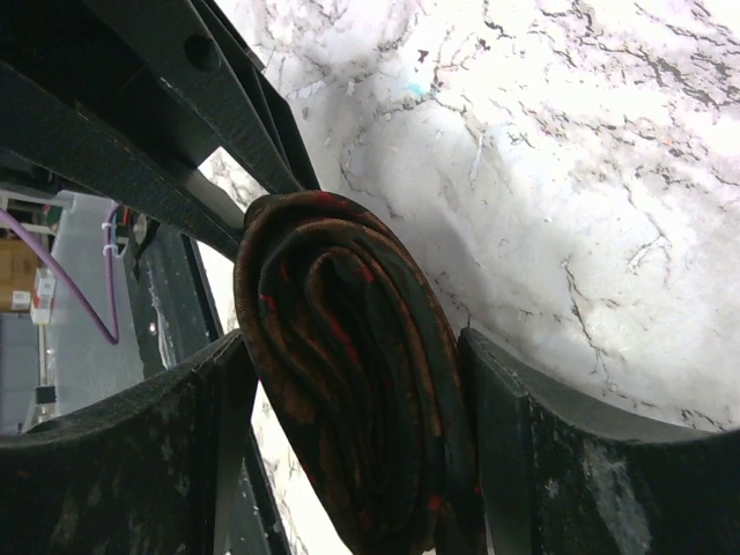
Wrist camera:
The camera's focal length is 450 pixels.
From where this photo was taken, how far away is the spot at x=276, y=486?
a: 244mm b: 939mm c: 478mm
Answer: a
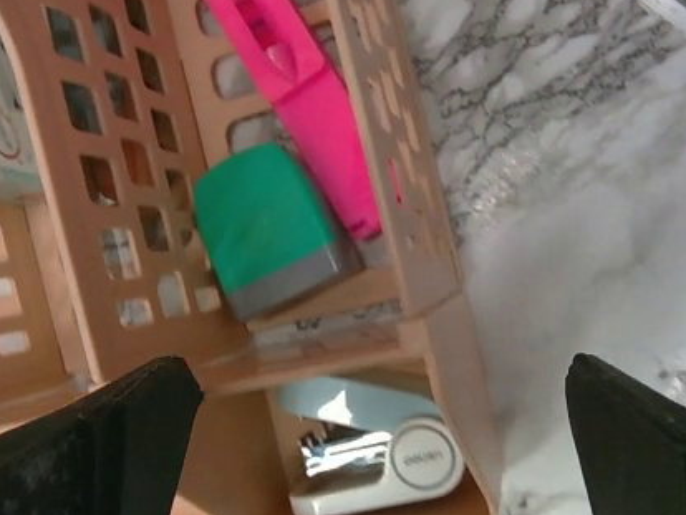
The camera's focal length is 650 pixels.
From where this photo was taken, how far away is the spot at x=60, y=509?
a: 65mm b: 45mm c: 94mm
Answer: c
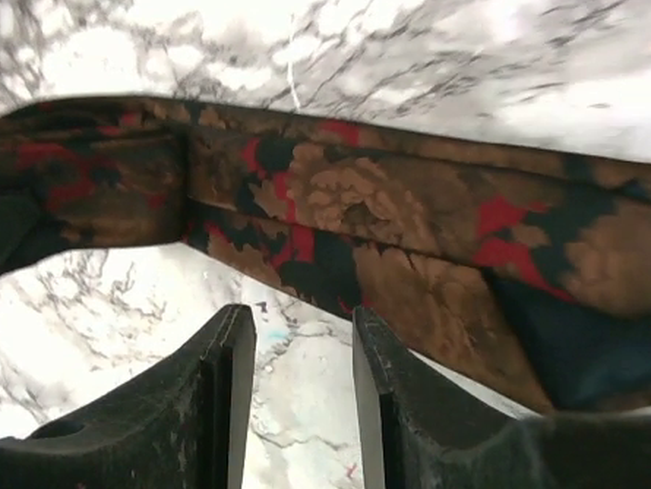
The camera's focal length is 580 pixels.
From where this photo was taken, how far away is the spot at x=528, y=142?
a: 81mm b: 804mm c: 374mm d: 174mm
Answer: d
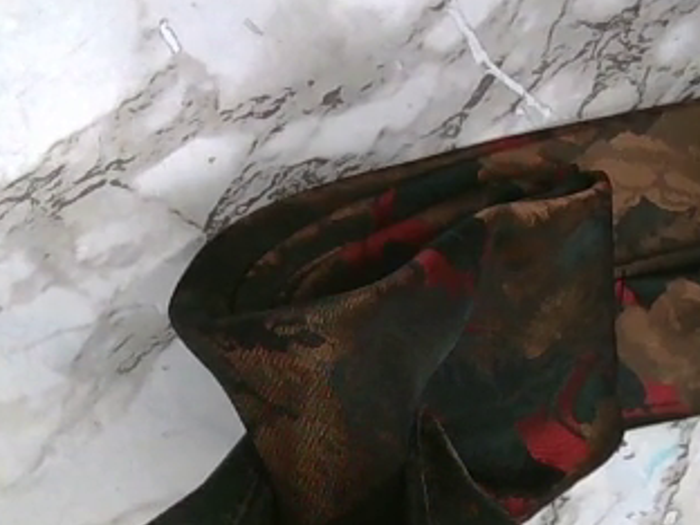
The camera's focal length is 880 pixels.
From where this photo was taken, how far away is the spot at x=550, y=312?
a: 39mm b: 162mm c: 80mm
Answer: b
